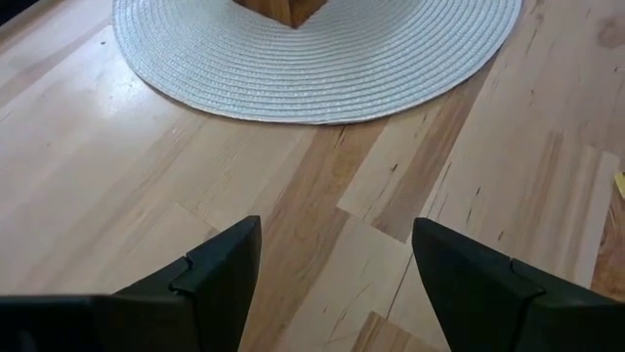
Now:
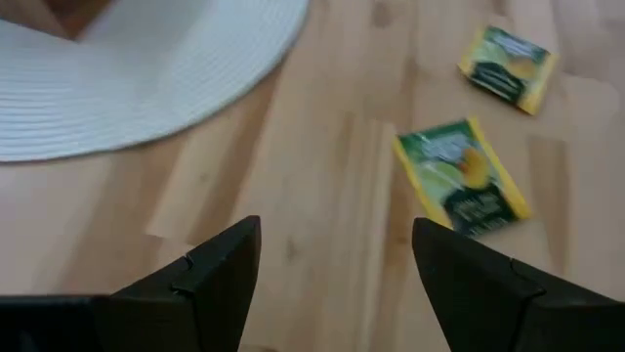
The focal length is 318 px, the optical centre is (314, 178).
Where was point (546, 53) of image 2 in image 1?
out of view
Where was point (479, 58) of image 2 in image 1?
out of view
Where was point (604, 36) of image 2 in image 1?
out of view
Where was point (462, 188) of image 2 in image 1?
out of view
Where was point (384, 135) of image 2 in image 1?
[601, 165]
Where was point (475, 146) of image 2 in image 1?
out of view
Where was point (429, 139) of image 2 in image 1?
out of view
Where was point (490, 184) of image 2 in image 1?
out of view
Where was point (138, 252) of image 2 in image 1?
[327, 221]
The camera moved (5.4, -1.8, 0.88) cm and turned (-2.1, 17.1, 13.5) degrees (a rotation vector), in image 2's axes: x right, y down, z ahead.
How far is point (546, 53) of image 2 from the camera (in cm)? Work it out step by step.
Match in image 1: out of view, so can't triangulate
Estimated depth ≈ 25.9 cm
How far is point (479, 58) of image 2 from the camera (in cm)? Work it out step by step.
Match in image 1: out of view, so can't triangulate
Estimated depth ≈ 24.9 cm
